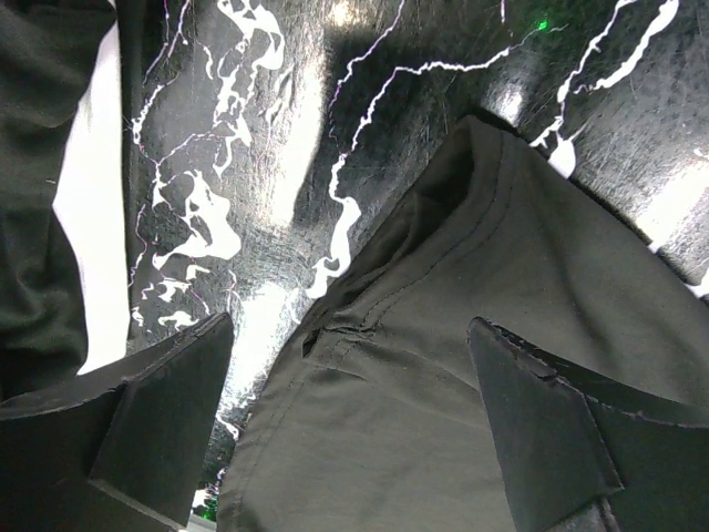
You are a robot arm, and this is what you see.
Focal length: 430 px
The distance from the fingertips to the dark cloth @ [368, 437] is 118 mm.
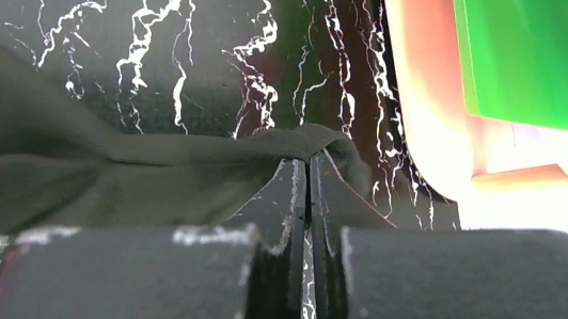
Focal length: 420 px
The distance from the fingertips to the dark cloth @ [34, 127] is 251 mm.
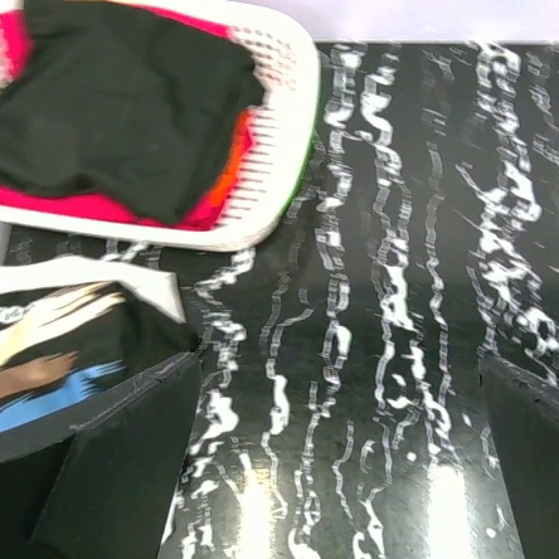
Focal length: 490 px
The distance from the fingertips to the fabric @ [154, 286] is 367 mm.
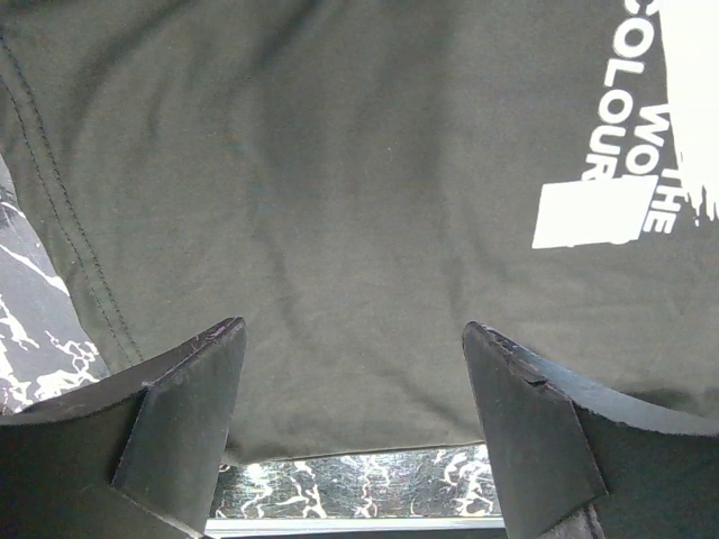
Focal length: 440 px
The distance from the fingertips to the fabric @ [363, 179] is 69 mm.
